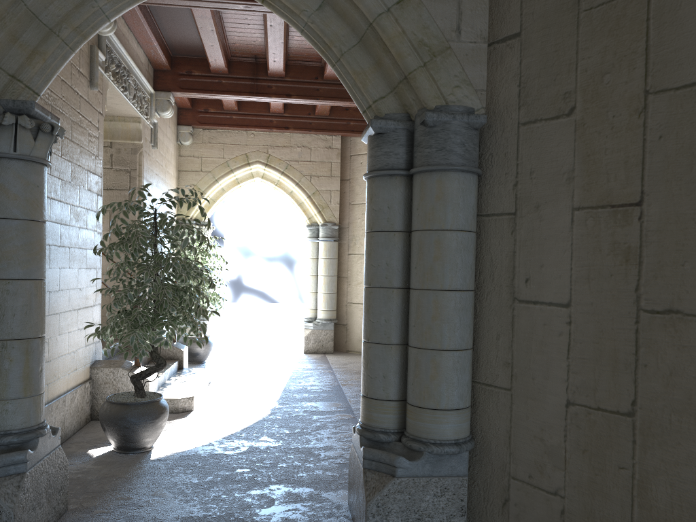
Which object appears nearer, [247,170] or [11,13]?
[11,13]

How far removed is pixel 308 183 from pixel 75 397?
477 cm

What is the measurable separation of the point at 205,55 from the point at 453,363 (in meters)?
5.08

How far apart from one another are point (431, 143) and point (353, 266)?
592 centimetres

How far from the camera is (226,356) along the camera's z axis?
7.65 m

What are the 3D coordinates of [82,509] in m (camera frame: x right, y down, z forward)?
(-1.21, 1.01, 2.76)

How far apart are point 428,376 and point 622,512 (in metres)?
0.80

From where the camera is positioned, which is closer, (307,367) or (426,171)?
(426,171)

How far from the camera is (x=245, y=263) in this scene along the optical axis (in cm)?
983

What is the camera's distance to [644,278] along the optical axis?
1894 millimetres

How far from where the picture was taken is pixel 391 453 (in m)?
2.37

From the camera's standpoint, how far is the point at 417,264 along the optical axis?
2.38 metres

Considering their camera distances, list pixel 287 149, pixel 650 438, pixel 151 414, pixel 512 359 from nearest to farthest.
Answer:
pixel 650 438 → pixel 512 359 → pixel 151 414 → pixel 287 149

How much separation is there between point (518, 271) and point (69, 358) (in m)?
2.98

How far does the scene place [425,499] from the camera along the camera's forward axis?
234cm

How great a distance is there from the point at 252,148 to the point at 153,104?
2.01 meters

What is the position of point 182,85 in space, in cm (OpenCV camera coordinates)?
(-172, -211, 626)

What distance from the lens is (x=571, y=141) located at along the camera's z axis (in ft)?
6.92

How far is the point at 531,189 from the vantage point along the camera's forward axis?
88.5 inches

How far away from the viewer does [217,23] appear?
5.16 meters

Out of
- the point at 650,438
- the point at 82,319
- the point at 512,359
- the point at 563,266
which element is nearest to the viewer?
the point at 650,438

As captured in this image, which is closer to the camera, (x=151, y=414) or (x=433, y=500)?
(x=433, y=500)

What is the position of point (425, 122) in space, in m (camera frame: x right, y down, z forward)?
(0.30, -0.64, 2.31)
